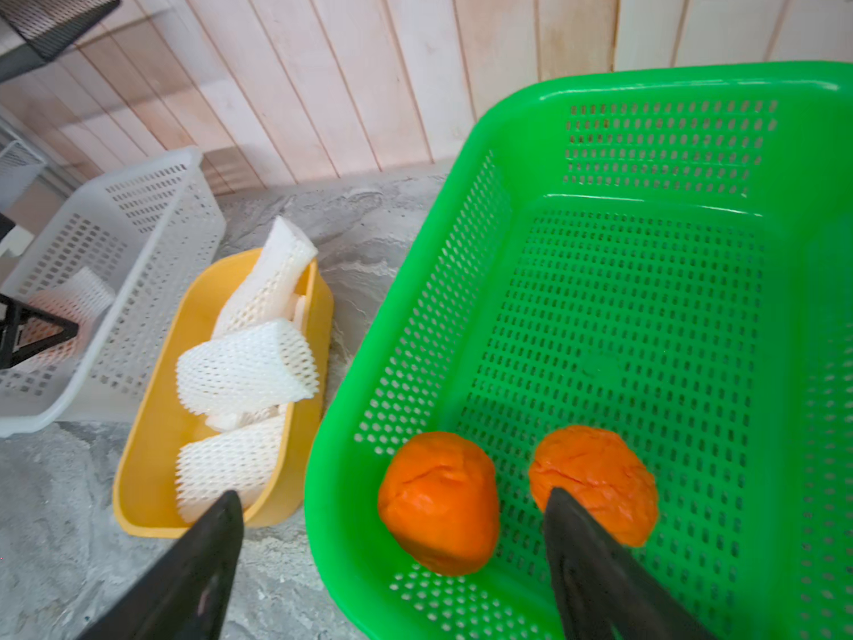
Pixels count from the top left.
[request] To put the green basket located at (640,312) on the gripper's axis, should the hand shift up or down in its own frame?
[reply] Down
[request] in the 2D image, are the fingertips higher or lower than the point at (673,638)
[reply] Higher
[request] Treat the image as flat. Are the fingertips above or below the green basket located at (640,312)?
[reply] Below
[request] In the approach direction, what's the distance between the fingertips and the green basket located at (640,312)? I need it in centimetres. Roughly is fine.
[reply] Roughly 19 cm
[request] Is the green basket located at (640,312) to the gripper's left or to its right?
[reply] Right
